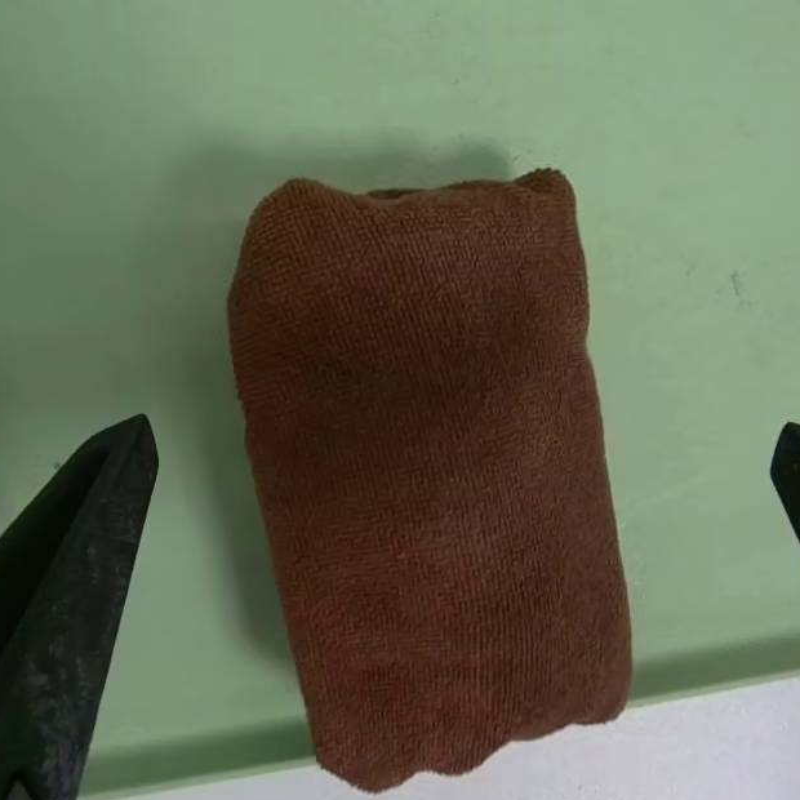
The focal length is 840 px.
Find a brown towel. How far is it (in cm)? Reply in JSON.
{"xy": [407, 305], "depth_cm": 16.1}
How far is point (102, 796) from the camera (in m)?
0.219
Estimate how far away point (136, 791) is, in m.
0.220
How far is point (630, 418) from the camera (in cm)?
23.0
